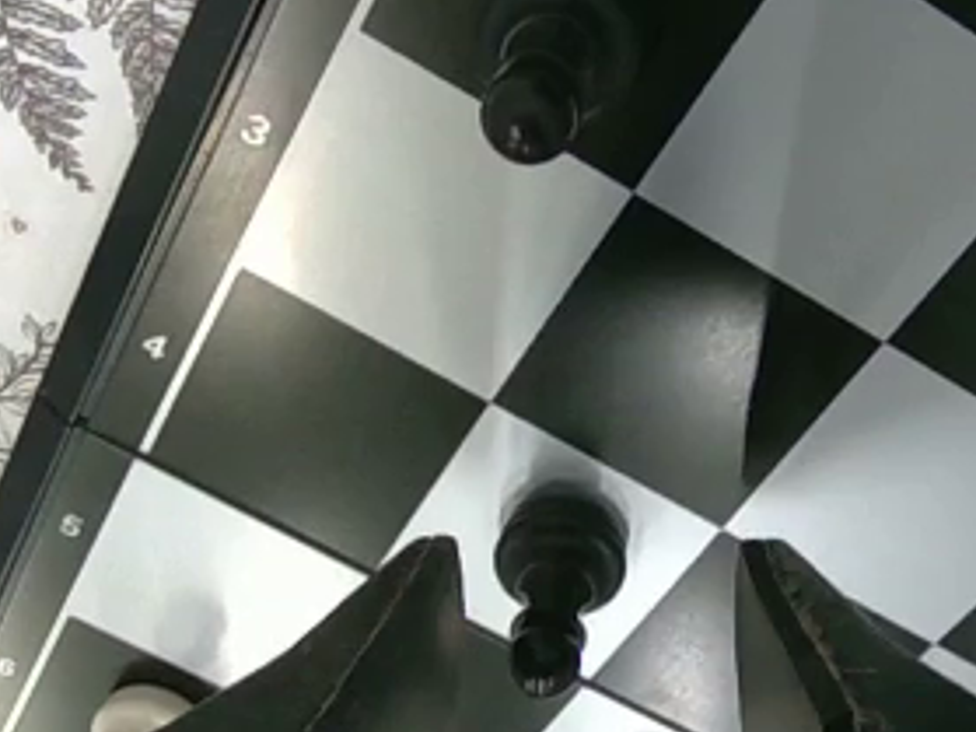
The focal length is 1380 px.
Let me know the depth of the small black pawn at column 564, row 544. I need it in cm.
Approx. 16.1 cm
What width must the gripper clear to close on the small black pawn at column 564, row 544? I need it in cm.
Approx. 1.3 cm
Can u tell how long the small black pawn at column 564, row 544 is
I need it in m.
Approx. 0.024 m
